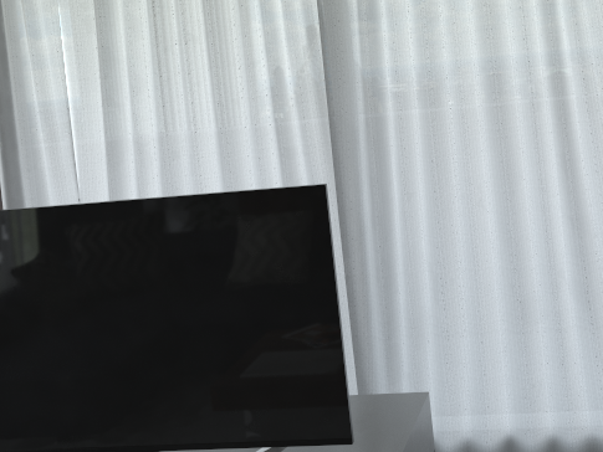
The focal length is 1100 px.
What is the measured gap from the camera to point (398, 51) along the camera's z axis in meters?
4.16

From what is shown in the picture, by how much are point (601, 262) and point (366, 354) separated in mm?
987

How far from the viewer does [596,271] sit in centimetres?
414

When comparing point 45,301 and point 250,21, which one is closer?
point 45,301

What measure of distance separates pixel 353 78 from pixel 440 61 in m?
0.36

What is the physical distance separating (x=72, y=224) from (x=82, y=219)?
3 cm

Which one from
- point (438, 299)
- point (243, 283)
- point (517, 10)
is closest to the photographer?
point (243, 283)

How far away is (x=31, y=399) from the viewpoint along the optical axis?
3292 mm

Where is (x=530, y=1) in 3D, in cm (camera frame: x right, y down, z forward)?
(86, -84, 402)

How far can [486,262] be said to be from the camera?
4244 mm

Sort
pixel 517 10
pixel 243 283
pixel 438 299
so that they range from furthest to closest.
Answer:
pixel 438 299
pixel 517 10
pixel 243 283

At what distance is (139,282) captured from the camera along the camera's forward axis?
10.3 feet

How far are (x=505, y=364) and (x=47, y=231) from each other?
194 centimetres

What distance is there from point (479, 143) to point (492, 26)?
0.46 metres

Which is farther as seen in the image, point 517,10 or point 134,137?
point 134,137

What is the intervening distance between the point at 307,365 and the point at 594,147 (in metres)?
1.59

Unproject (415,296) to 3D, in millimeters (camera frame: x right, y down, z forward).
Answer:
(444, 268, 4321)

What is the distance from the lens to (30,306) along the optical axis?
3.24 m

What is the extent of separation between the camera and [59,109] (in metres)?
4.61

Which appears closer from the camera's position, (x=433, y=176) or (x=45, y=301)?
(x=45, y=301)

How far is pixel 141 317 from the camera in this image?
3161 mm

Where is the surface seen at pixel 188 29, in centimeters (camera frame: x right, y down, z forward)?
(-46, -79, 440)

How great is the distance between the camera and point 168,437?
3.20 metres
